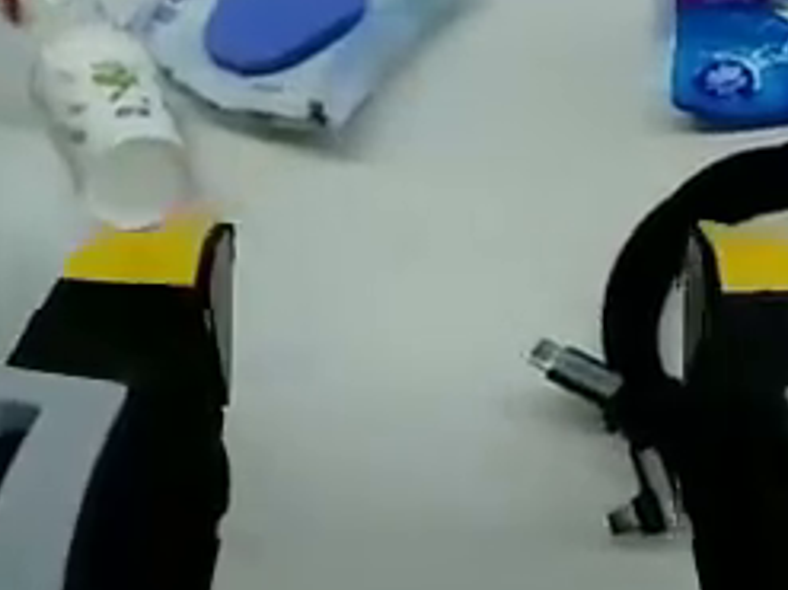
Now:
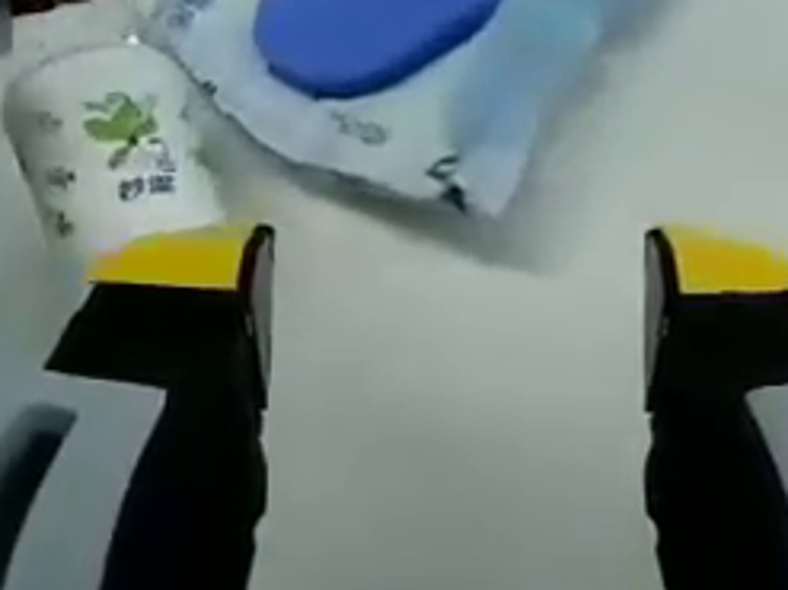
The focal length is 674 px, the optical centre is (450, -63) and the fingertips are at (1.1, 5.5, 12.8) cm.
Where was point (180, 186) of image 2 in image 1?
[155, 115]
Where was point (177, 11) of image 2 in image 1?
[146, 24]
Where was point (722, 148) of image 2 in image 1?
[480, 95]
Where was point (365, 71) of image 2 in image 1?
[273, 57]
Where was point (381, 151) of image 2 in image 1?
[279, 97]
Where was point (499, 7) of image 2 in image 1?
[362, 18]
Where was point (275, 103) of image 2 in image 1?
[215, 78]
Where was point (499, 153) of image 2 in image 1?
[347, 92]
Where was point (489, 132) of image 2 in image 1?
[345, 84]
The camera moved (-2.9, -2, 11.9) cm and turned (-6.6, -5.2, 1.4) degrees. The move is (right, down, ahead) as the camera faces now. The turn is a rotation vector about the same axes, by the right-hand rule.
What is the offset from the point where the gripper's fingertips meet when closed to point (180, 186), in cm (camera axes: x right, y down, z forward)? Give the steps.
Same point in image 1: (155, 115)
Lens distortion: large, but it has little effect on this depth
Corrected for the turn = (155, 115) rotated by (6.6, 5.2, -1.4) degrees = (234, 35)
Shift in y = 35 - 186 = -151 px
Pixels from centre = 35 - (-63) = 98 px
Depth = (focal length * move down - pixels from centre * move ahead) / shift = (674 * (-2) - 98 * 11.9) / (-151) = (-1348 - 1166.2) / (-151) = -2514.2 / (-151) = 16.7 cm
Right of the camera ~ -7.5 cm
Down from the camera ~ 6.9 cm
From the fingertips = (right, down, depth) - fingertips = (-7.5, 6.9, 16.7) - (1.1, 5.5, 12.8) = (-8.6, 1.4, 3.9) cm
Between the fingers? no
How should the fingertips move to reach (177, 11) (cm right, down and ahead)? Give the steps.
Same point in image 1: (146, 24)
Lens distortion: too large to triangulate
Depth ~ 29.3 cm
Right of the camera ~ -12.7 cm
Down from the camera ~ 3.4 cm
From the fingertips = (right, down, depth) - fingertips = (-12.7, 3.4, 29.3) - (1.1, 5.5, 12.8) = (-13.8, -2.1, 16.5) cm
Between the fingers? no
